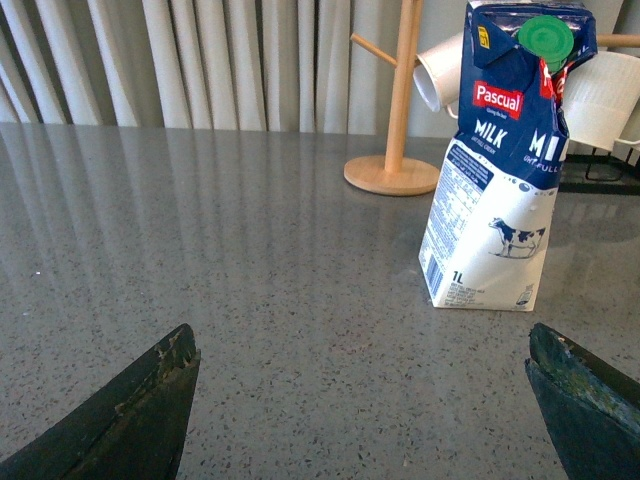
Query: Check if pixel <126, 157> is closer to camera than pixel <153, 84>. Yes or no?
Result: Yes
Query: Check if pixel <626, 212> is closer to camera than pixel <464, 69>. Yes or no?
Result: No
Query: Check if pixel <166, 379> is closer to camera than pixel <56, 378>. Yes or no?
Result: Yes
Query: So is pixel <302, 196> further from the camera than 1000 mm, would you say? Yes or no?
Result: No
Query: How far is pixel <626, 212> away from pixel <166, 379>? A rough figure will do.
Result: 557 mm
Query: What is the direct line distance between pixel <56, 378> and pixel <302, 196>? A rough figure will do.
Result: 308 mm
